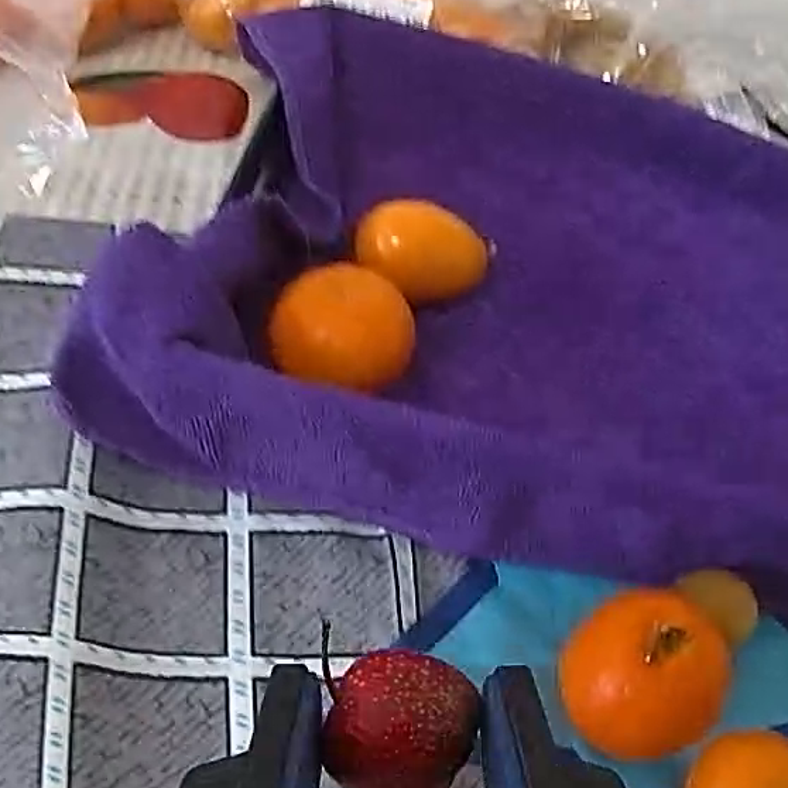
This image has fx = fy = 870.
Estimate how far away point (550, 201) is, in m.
0.32
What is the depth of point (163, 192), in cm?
28.9
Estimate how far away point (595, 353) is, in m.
0.28
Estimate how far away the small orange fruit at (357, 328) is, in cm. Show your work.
True size ~ 3.9 cm
Opposite edges: (272, 311), (414, 340)
Size in the image = sqrt((414 - 272)**2 + (340 - 311)**2) = 145 px
Distance from the camera = focal length * true size / size in the image = 870 * 3.9 / 145 = 23.4 cm
